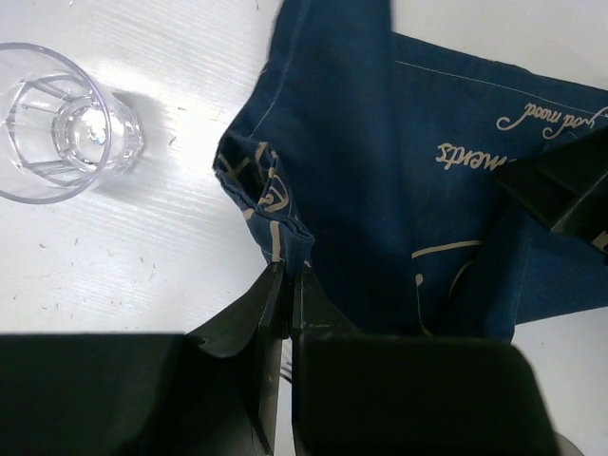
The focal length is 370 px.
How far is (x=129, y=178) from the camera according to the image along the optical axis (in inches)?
11.50

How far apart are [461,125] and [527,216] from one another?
0.301 ft

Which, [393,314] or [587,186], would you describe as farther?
[393,314]

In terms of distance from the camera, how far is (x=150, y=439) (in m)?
0.03

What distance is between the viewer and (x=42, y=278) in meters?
0.30

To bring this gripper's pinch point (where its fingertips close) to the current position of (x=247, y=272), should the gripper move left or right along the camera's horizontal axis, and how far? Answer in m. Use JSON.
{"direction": "left", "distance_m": 0.042}

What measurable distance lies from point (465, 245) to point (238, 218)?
19.7 centimetres

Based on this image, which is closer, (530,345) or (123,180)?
(123,180)

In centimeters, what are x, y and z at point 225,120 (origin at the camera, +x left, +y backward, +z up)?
(6.1, -29.2, 8.7)

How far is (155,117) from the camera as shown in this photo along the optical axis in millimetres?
286

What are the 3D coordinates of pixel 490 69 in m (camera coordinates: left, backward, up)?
(-0.153, -0.304, 0.133)

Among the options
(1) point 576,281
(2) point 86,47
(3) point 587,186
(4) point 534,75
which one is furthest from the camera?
(1) point 576,281

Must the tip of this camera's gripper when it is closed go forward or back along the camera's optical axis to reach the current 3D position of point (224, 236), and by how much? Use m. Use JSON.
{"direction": "forward", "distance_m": 0.159}

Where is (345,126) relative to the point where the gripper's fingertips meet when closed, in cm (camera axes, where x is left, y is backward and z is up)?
(-3.8, -13.6, 9.7)

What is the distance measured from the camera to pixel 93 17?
268 mm

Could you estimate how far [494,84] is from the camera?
306 millimetres

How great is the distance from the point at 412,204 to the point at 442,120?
0.239 feet

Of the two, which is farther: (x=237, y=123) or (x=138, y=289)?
(x=138, y=289)

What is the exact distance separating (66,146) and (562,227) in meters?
0.34

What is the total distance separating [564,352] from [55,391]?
0.46 meters

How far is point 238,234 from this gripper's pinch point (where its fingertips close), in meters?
0.17

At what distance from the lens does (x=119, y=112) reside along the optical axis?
24.1cm

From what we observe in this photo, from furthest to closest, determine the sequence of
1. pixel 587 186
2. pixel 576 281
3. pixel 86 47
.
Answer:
pixel 576 281 → pixel 86 47 → pixel 587 186

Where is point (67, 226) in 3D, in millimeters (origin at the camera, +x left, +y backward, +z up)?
(187, -293, 4)

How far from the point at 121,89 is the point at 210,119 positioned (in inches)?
2.71

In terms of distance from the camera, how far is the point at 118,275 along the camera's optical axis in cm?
30.5

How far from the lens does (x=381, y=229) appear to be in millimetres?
297
